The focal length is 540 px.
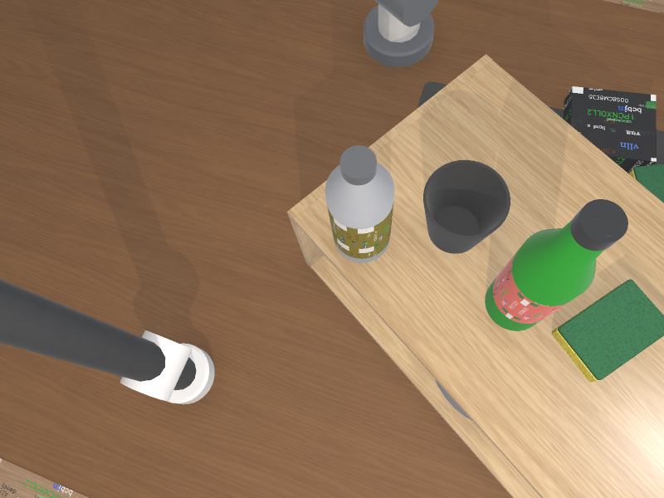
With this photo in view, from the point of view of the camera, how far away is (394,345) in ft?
2.437

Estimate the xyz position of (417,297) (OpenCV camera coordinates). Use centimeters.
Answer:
(9.2, 5.2, 57.3)

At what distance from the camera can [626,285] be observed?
0.536 meters

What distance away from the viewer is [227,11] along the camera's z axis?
96.7 cm

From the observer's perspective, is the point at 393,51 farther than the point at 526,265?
Yes

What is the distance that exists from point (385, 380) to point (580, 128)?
0.470 m

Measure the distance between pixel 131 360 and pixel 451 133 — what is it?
43.9 cm

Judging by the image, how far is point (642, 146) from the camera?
78.3 cm

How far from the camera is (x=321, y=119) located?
881 millimetres

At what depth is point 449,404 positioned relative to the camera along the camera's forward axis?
713 mm

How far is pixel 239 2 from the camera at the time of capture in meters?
0.972

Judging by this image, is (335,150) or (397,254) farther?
(335,150)

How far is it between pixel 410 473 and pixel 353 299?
9.50 inches

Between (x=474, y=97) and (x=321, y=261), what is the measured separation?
308mm

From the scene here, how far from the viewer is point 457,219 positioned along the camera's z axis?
594mm

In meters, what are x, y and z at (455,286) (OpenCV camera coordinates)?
(0.132, 0.040, 0.574)

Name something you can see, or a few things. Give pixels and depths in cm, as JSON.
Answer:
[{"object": "cup", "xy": [464, 204], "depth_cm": 59.2}, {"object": "bottle", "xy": [360, 205], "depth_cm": 46.3}, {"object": "box", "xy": [615, 124], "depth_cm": 79.8}]

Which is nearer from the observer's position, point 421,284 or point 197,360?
point 421,284
